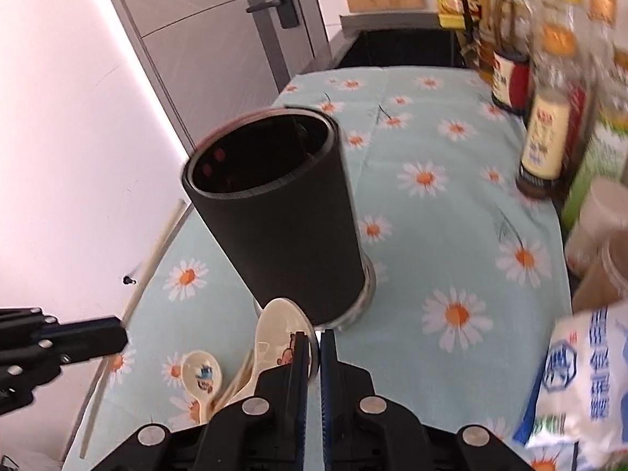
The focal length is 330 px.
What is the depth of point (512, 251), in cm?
29.0
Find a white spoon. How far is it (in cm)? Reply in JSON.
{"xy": [202, 373], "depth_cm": 28.8}
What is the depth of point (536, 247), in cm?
28.6
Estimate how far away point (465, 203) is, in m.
0.345
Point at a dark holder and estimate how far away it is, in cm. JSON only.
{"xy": [280, 217], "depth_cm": 18.6}
